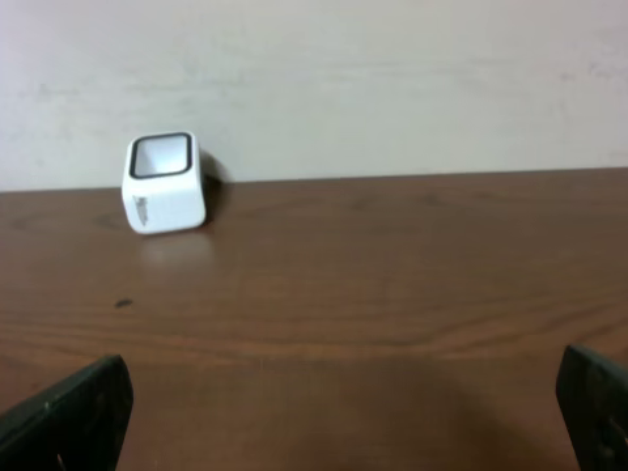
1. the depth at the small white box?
about 0.469 meters
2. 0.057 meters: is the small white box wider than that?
yes
